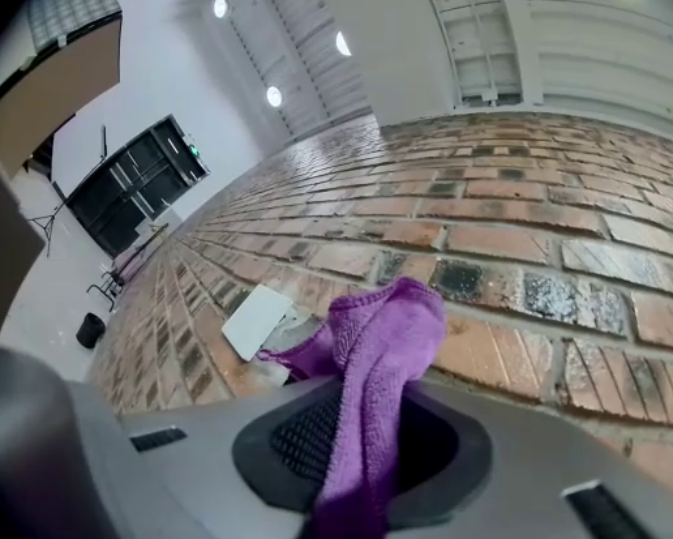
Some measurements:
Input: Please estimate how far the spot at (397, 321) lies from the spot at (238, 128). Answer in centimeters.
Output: around 642.6 cm
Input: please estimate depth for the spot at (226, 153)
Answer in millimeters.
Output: around 4584 mm
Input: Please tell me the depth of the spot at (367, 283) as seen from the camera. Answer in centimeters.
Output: around 20.9 cm
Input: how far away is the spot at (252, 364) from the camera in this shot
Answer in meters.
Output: around 0.203 m
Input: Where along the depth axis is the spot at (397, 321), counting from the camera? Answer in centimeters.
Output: around 10.1 cm
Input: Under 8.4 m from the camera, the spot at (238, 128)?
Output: yes
